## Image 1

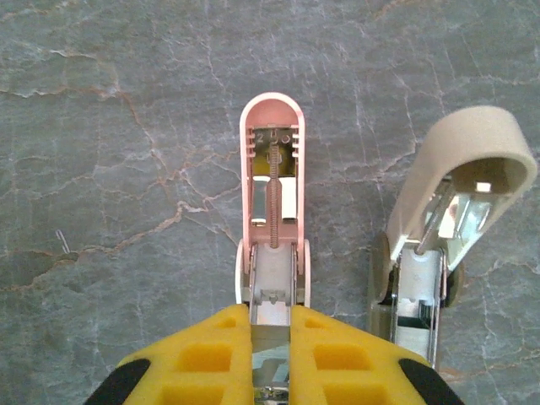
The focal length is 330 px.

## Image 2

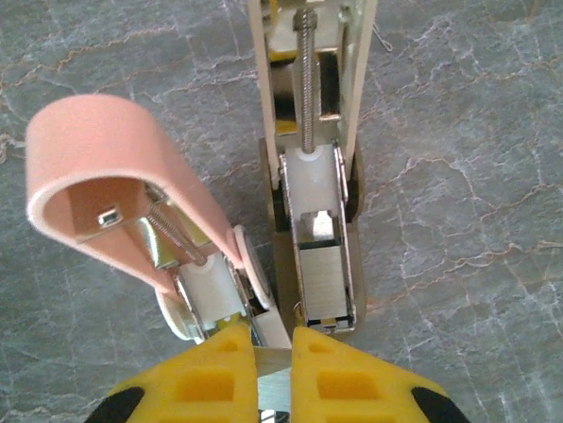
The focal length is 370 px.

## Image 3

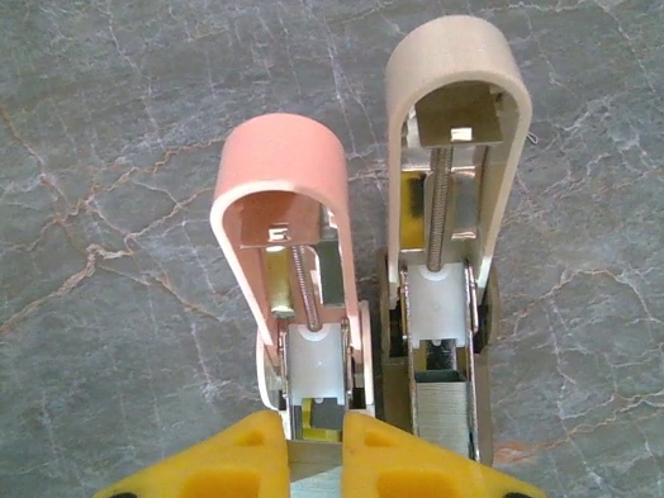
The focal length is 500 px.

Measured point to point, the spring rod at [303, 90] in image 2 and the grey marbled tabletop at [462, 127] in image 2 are 7 cm apart.
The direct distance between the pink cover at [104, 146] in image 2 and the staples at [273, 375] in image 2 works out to 7 cm.
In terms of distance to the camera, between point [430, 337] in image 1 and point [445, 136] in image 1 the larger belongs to point [430, 337] in image 1.
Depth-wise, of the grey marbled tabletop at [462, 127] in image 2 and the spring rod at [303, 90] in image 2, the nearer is the spring rod.
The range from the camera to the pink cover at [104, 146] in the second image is 5 cm.
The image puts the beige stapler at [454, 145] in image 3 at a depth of 8 cm.
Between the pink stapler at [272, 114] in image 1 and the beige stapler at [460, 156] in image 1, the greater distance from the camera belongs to the pink stapler.
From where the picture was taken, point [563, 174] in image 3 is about 14 cm away.
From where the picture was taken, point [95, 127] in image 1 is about 16 cm away.
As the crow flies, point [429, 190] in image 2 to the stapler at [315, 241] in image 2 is 5 cm.
